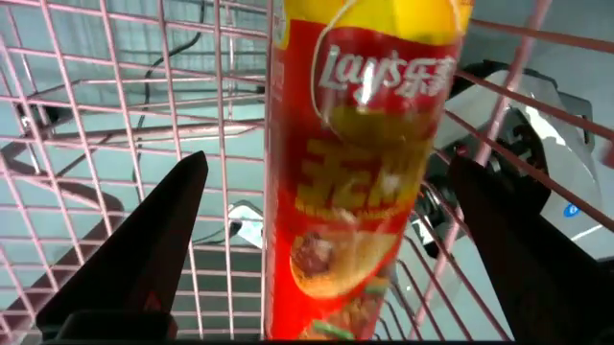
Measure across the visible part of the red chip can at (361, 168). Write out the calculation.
True size ≈ 5.9 cm
Edges: (273, 161), (423, 173)
Apparent size = √((423 - 273)² + (173 - 161)²) = 150 px
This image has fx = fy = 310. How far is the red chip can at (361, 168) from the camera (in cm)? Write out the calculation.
Depth = focal length × true size / apparent size = 310 × 5.9 / 150 = 12.2 cm
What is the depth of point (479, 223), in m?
0.107
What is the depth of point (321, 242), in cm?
12.5
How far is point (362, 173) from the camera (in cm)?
11.0
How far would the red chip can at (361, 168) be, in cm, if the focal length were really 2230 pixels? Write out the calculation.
Depth = focal length × true size / apparent size = 2230 × 5.9 / 150 = 87.7 cm
